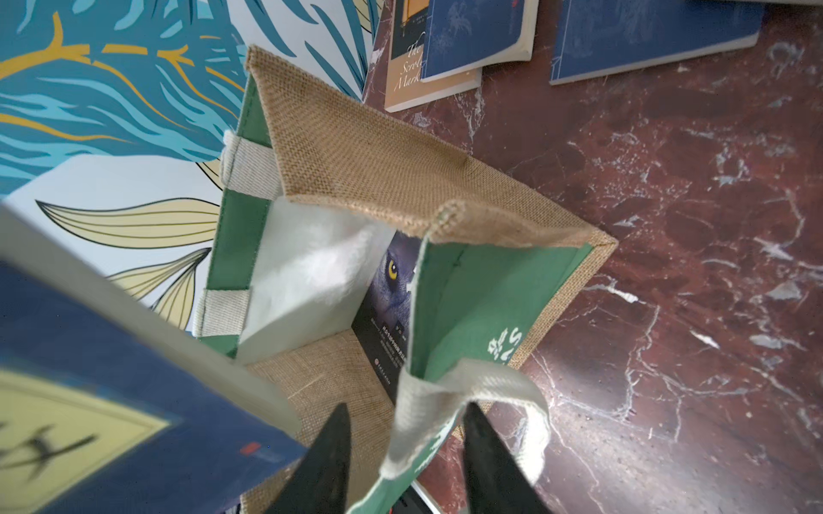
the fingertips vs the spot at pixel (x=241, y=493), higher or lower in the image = Higher.
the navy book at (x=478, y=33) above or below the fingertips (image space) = Above.
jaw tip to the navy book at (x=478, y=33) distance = 13.8 inches.
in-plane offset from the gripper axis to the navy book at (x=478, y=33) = Right 3.0 inches, up 5.7 inches.
